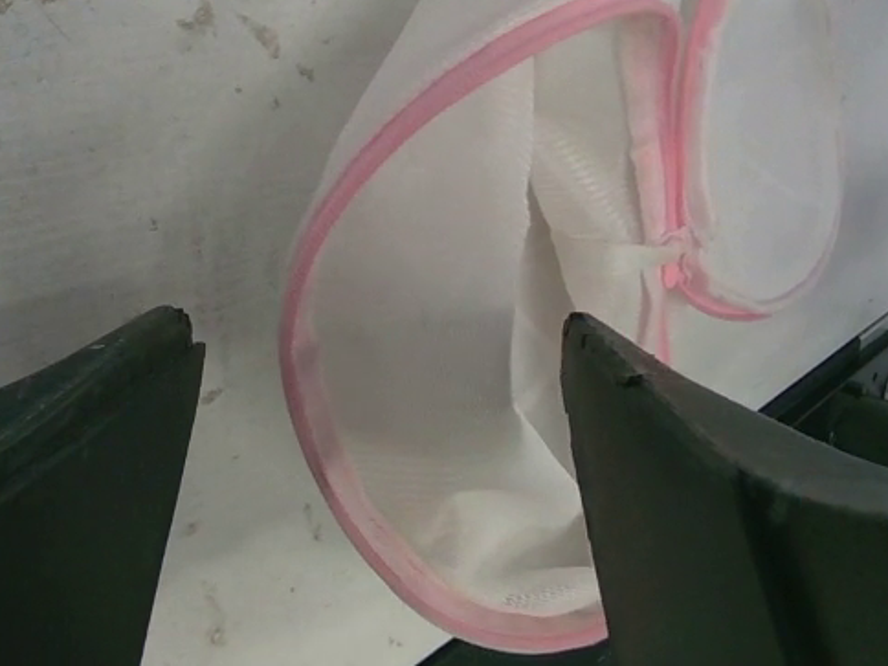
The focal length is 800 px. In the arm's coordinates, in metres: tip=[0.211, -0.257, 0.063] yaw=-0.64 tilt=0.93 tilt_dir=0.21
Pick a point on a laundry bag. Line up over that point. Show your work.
Laundry bag: at (586, 166)
Where the gripper would land: (360, 320)
Gap right in the picture: about 0.093 m
Gap up in the picture: about 0.018 m
Picture right, in the arm's axes = (cos(yaw), sin(yaw)) = (cos(-0.64), sin(-0.64)) = (0.802, -0.597)
Picture up, in the arm's axes = (-sin(yaw), cos(yaw)) = (0.597, 0.802)
Move = gap right * picture right + gap up * picture up = 0.093 * (0.802, -0.597) + 0.018 * (0.597, 0.802) = (0.085, -0.041) m
Target = tip + move = (0.211, -0.257) + (0.085, -0.041) = (0.296, -0.298) m
Length of the move = sqrt(0.085^2 + (-0.041)^2) = 0.094 m
Already lined up (within 0.02 m)? 0.094 >= 0.02, so no
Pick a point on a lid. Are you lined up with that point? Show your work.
Lid: at (758, 101)
Where the gripper would land: (360, 320)
Gap right in the picture: about 0.231 m
Gap up in the picture: about 0.030 m
Picture right, in the arm's axes = (cos(yaw), sin(yaw)) = (cos(-0.64), sin(-0.64)) = (0.802, -0.597)
Picture up, in the arm's axes = (-sin(yaw), cos(yaw)) = (0.597, 0.802)
Move = gap right * picture right + gap up * picture up = 0.231 * (0.802, -0.597) + 0.030 * (0.597, 0.802) = (0.203, -0.114) m
Target = tip + move = (0.211, -0.257) + (0.203, -0.114) = (0.414, -0.371) m
Length of the move = sqrt(0.203^2 + (-0.114)^2) = 0.233 m
Lined up (within 0.02 m)? 0.233 >= 0.02, so no
